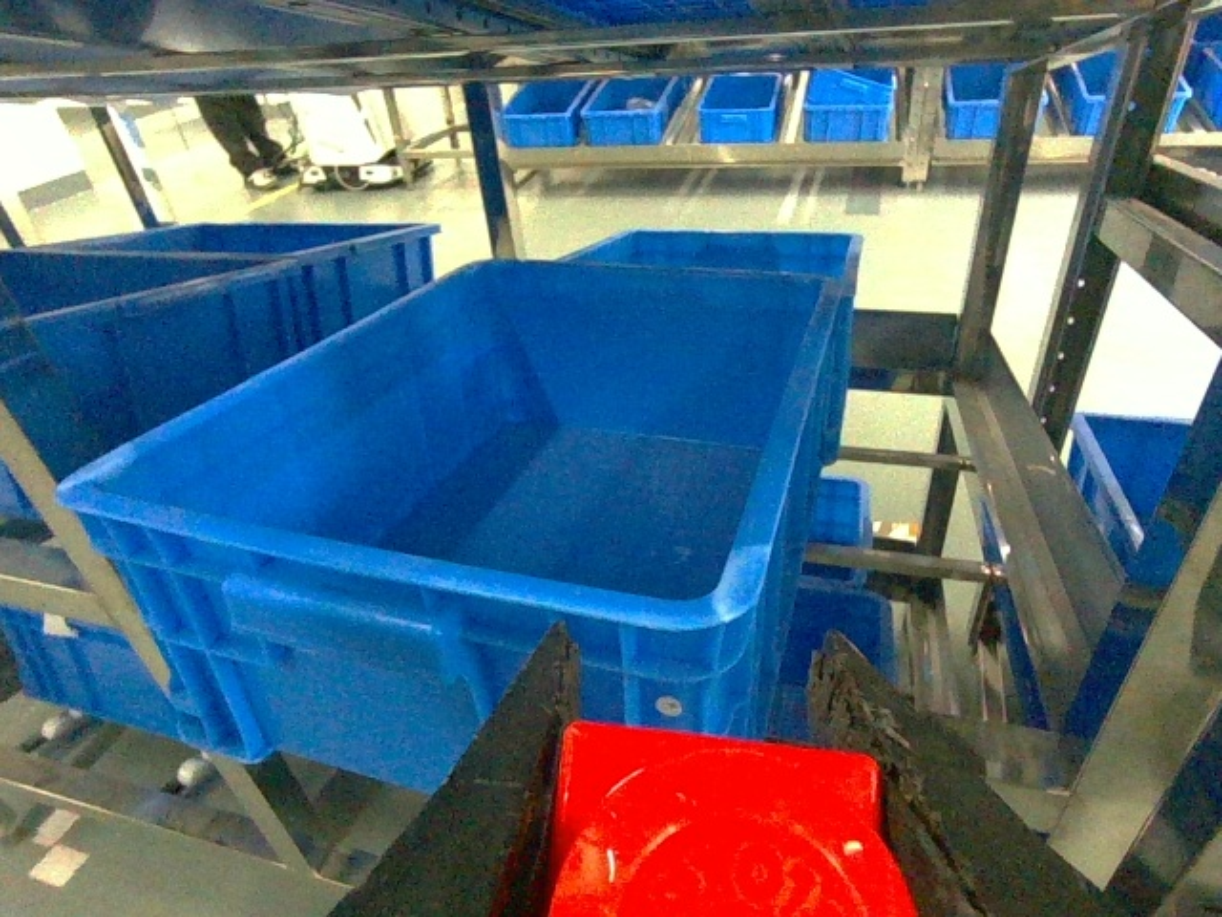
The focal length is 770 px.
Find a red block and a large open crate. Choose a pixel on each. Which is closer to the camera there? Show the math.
Red block: at (716, 841), depth ≈ 6.8 cm
Large open crate: at (497, 478), depth ≈ 67.1 cm
Compare the depths: 6.8 < 67.1
Closer: red block
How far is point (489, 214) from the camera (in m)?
1.082
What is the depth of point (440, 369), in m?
0.639
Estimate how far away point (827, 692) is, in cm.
9.0
